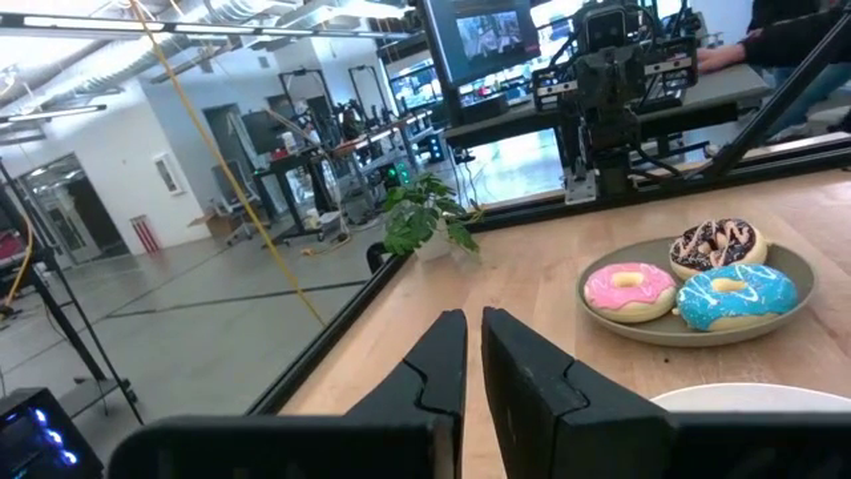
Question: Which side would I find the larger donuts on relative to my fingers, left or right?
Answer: right

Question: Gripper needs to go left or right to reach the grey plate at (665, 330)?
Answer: right

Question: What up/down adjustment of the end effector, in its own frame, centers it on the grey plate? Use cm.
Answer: 15.1 down

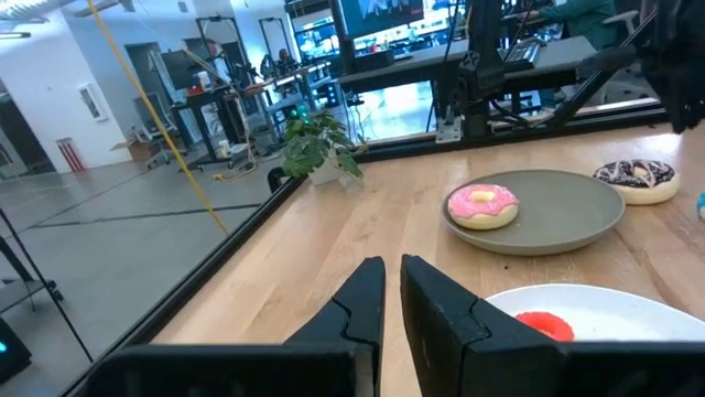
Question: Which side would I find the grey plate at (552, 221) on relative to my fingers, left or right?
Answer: right

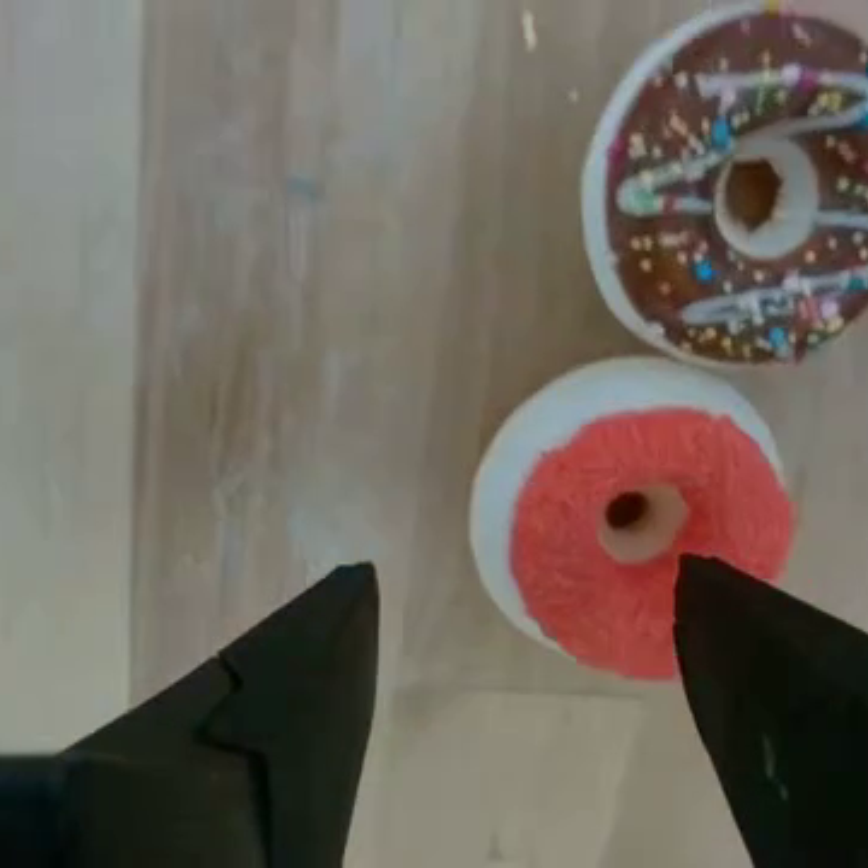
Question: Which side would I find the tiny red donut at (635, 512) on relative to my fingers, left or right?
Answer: right

